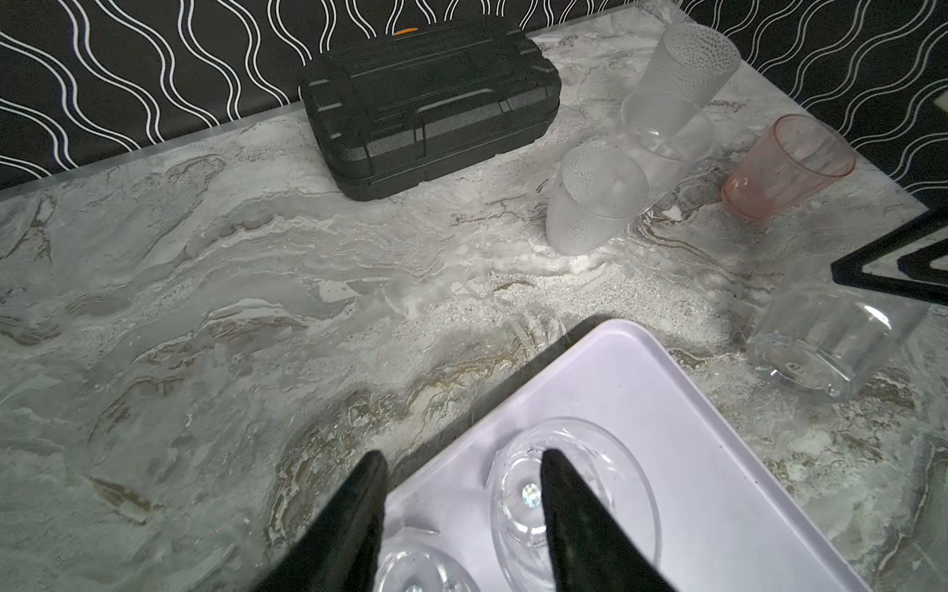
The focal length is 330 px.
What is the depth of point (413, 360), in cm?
27.4
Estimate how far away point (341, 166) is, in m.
0.285
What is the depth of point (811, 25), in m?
0.455
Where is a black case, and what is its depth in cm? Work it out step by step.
Position in the image: (422, 101)
Edges: (316, 139), (541, 55)
Apparent span = sqrt((541 - 316)^2 + (139 - 55)^2) = 240 px
Physical span: about 23.6 cm
Distance from the camera = focal length * physical span / apparent span = 330 * 23.6 / 240 = 32.5 cm
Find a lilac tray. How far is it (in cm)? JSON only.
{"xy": [742, 541], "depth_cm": 23.8}
